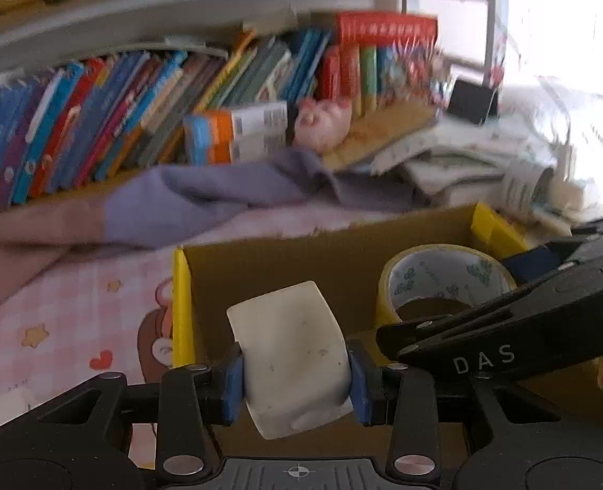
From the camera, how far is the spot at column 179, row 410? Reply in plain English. The range from the camera to the spot at column 179, row 410 is 0.077 meters.
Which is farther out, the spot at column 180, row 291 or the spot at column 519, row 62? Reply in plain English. Of the spot at column 180, row 291 and the spot at column 519, row 62, the more distant from the viewpoint is the spot at column 519, row 62.
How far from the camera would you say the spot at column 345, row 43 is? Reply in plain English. The camera sees the spot at column 345, row 43 at a depth of 0.611 meters.
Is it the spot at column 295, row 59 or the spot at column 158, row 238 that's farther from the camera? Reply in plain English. In terms of distance to the camera, between the spot at column 295, row 59 and the spot at column 158, row 238 the larger belongs to the spot at column 295, row 59.
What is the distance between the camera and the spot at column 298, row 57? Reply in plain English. Measured from the camera, the spot at column 298, row 57 is 0.585 meters away.
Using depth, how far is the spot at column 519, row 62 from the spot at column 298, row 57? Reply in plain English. The actual distance between the spot at column 519, row 62 and the spot at column 298, row 57 is close to 0.837 meters.
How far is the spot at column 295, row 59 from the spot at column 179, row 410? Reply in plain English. The spot at column 295, row 59 and the spot at column 179, row 410 are 0.607 meters apart.
